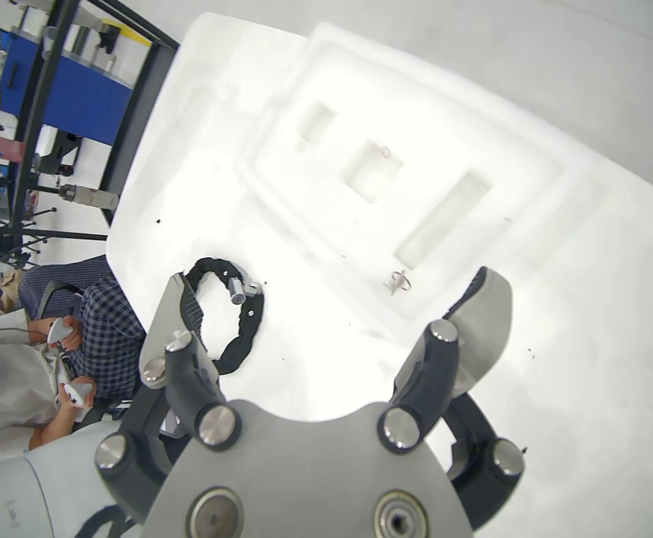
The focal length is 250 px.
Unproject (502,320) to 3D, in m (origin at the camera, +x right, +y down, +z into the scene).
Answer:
(0.064, 0.022, 0.080)

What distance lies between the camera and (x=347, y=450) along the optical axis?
2.13 inches

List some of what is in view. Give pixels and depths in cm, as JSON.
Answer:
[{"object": "key", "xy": [398, 280], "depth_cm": 22.3}]

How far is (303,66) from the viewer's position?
0.907 ft

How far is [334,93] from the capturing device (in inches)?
10.22

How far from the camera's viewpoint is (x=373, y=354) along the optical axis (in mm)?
269

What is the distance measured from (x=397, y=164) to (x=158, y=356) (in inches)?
9.18

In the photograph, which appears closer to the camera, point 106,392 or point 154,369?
point 154,369

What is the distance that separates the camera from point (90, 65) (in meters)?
1.333

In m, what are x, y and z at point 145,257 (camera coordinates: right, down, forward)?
(-0.361, 0.000, 0.502)

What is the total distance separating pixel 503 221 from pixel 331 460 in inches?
8.18

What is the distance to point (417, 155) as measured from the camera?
0.221m

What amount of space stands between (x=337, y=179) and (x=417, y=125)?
9.0cm

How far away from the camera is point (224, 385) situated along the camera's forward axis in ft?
1.255

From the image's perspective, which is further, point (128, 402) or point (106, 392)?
point (128, 402)

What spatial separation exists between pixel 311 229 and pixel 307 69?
0.617 ft

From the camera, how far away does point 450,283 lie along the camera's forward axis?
0.201 meters

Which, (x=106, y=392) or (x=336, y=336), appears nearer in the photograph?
(x=336, y=336)
